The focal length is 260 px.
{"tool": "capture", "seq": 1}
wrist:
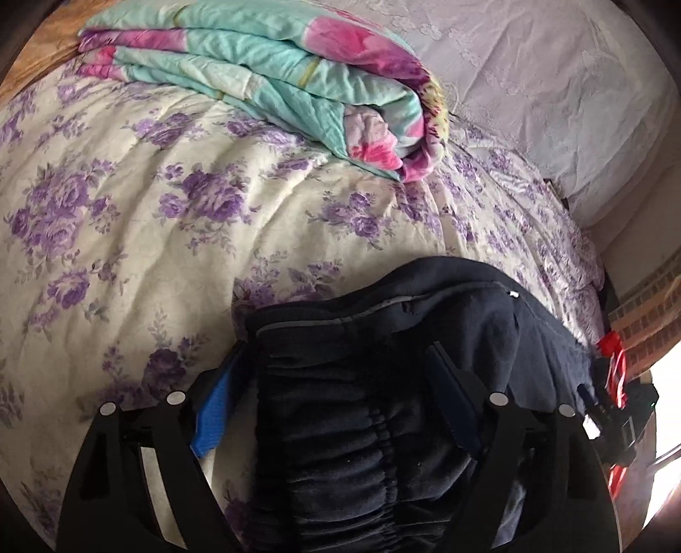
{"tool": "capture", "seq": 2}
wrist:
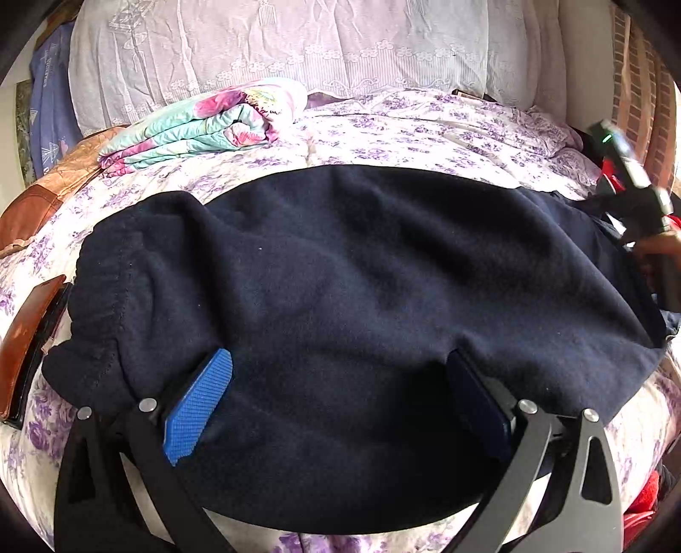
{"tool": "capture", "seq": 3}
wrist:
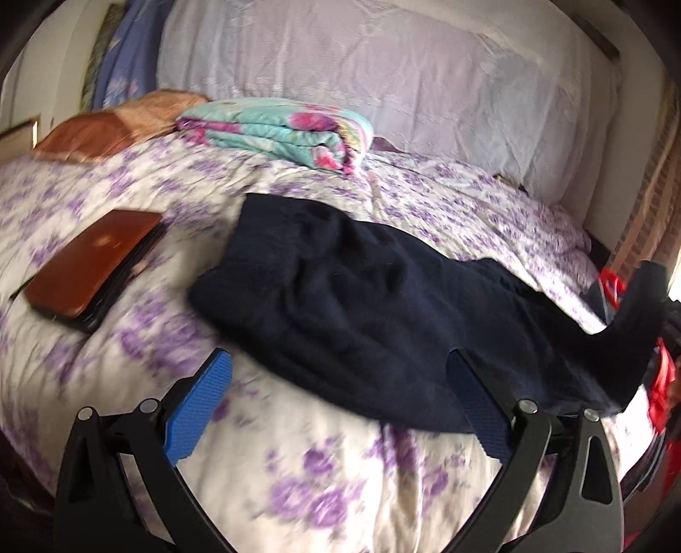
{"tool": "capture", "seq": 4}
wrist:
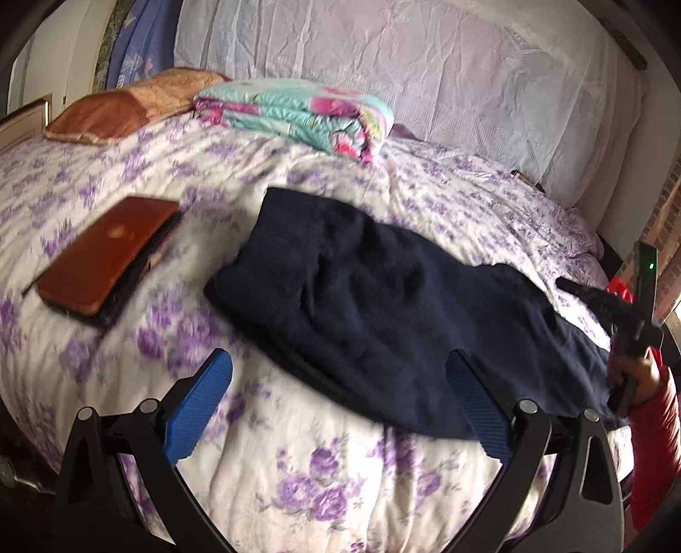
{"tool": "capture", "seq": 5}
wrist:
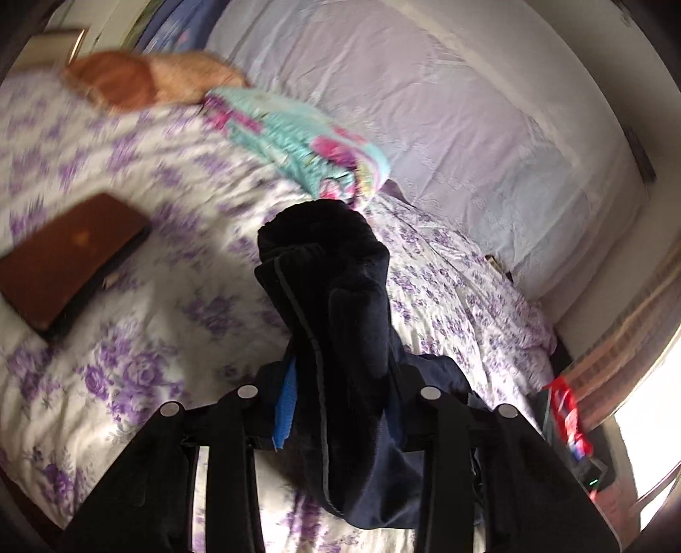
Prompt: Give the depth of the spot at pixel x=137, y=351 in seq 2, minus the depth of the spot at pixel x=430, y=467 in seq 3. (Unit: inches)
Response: -1.4 in

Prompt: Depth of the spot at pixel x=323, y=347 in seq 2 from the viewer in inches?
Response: about 3.9 in

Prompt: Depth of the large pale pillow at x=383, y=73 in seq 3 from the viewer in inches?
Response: about 25.7 in

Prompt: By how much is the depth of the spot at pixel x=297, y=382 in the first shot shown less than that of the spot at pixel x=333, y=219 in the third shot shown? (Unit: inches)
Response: 4.3 in

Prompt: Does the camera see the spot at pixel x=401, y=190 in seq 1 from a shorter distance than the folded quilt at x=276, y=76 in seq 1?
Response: no

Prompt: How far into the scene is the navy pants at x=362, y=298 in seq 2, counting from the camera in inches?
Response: about 4.4 in

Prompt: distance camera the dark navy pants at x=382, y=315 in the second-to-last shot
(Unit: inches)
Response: about 7.0 in

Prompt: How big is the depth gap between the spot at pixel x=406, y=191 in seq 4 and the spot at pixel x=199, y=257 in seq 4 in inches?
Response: about 11.0 in

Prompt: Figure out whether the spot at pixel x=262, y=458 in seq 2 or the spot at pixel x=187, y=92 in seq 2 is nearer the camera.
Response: the spot at pixel x=262, y=458 in seq 2

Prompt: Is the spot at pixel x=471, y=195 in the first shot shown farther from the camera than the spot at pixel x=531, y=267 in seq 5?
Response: no

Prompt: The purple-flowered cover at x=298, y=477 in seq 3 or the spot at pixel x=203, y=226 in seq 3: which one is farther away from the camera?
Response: the spot at pixel x=203, y=226 in seq 3

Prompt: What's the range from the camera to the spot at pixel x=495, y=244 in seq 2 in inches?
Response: about 4.7 in

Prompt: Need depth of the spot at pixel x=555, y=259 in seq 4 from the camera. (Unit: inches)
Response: about 22.3 in

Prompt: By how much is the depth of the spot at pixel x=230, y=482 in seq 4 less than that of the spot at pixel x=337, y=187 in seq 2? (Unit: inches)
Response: 2.1 in

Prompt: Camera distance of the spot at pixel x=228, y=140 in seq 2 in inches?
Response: about 14.3 in

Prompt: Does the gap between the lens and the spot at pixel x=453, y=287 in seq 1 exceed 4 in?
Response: yes

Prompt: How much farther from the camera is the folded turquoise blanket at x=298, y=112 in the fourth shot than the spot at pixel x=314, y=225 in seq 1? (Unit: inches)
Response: 11.6 in

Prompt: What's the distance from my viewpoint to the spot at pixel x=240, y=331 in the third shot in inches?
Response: about 5.3 in

